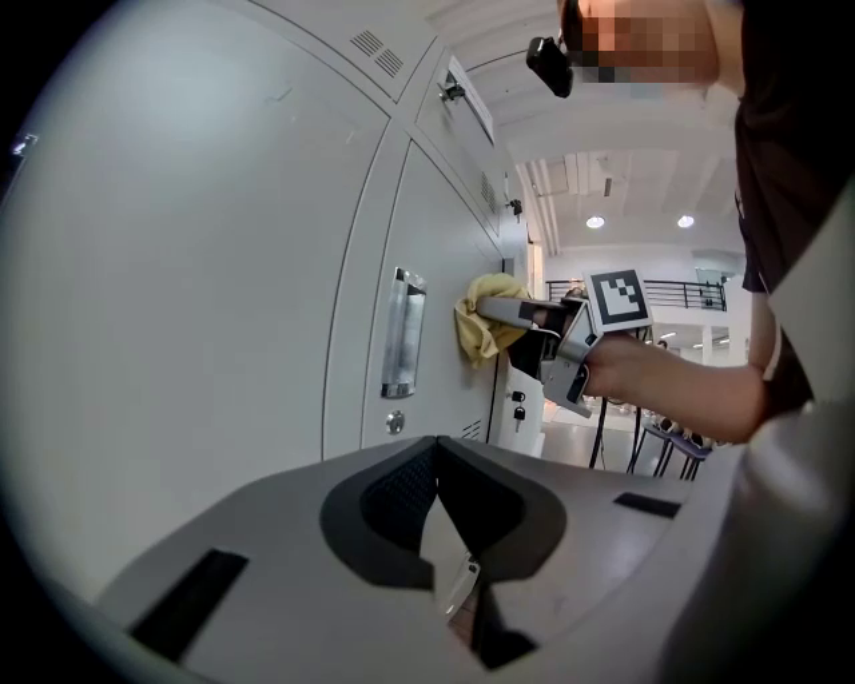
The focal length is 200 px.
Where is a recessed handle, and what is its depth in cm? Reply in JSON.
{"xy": [402, 352], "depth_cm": 17.0}
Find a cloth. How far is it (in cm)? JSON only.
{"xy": [482, 315], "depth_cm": 24.6}
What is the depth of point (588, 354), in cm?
17.6
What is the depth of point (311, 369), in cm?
10.7
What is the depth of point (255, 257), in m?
0.08
